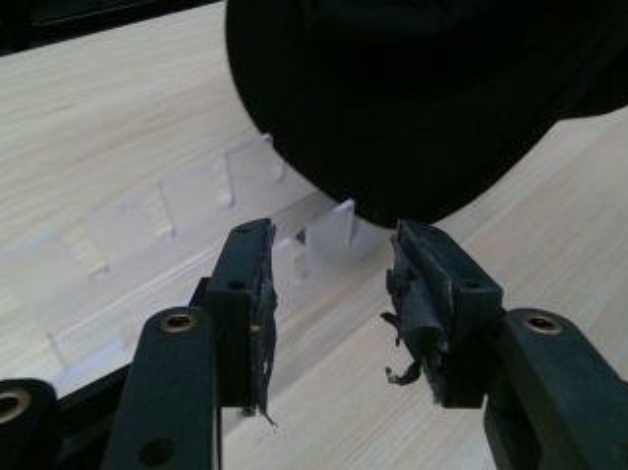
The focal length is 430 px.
The camera is separated from the spot at pixel (50, 77) by 378 millimeters.
The camera is separated from the spot at pixel (577, 140) by 383 millimeters.
The camera is separated from the spot at pixel (471, 351) by 79 millimeters.
